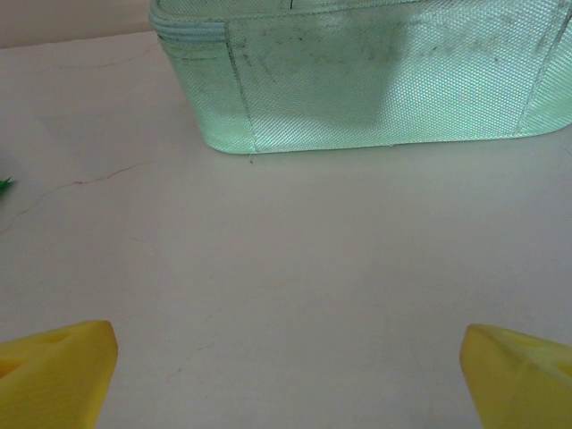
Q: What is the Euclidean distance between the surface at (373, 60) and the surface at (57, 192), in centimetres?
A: 22.6 centimetres
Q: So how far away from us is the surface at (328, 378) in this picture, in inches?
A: 5.8 inches
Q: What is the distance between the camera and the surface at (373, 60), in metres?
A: 0.177 metres
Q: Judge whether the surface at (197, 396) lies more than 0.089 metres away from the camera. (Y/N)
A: Y
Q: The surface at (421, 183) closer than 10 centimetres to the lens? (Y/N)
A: N
